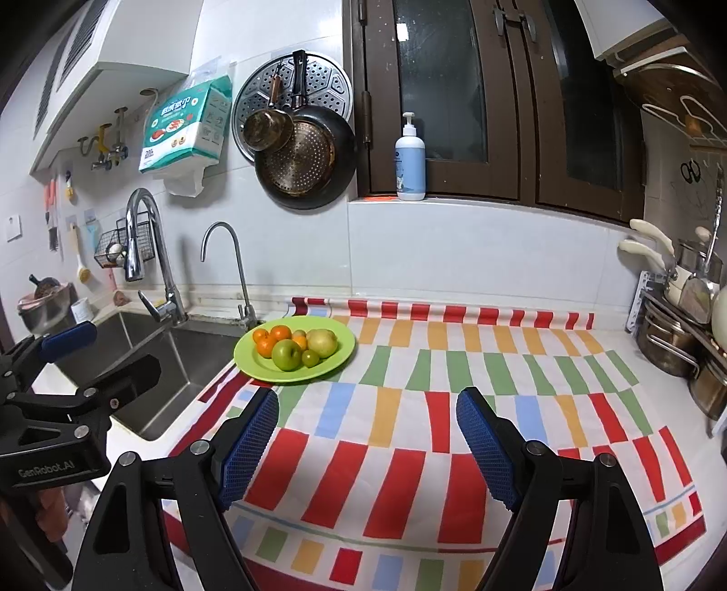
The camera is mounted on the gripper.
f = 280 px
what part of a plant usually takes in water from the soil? the roots
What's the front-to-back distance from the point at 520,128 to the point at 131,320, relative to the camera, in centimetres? 25.1 cm
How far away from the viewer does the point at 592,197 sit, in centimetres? 45.9 cm
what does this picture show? a kitchen counter with a colorful cloth, a plate of fruit and a sink, seen from behind a black gripper.
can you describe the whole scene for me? it's a kitchen counter covered with a colorful checked and striped cloth, with a green plate of fruit near a metal sink on the left. pans and a round metal piece with holes hang on the white tiled wall, next to a dark-framed window with a pump bottle on its ledge. black gripper parts show at the bottom and left, and pots sit on a rack to the right.
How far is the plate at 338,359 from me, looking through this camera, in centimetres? 44.4 cm
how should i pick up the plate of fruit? hold it by the rim on both sides and keep it level so the fruit doesn't roll off.
